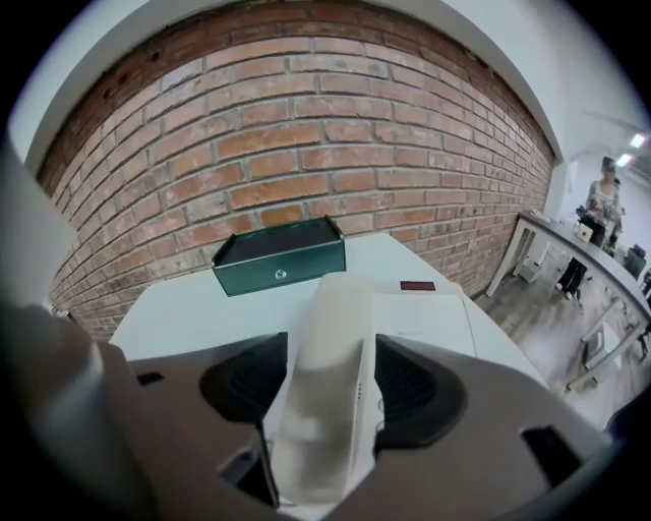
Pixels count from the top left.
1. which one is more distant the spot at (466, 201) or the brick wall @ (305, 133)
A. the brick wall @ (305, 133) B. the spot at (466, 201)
B
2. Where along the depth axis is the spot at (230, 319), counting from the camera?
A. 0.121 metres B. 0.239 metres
B
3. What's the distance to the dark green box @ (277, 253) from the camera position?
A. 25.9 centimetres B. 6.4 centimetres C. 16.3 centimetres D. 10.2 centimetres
A
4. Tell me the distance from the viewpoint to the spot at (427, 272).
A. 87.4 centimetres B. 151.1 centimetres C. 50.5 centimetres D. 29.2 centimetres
D
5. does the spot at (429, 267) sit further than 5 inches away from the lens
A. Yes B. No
A
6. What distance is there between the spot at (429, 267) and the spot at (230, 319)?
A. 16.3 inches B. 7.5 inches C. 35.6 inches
A
